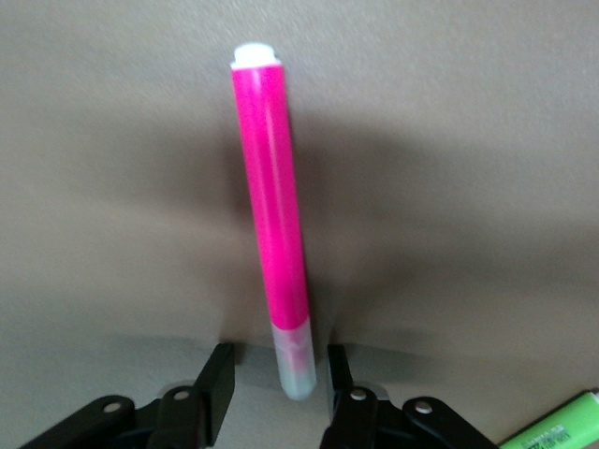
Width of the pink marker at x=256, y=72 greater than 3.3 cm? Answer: Nope.
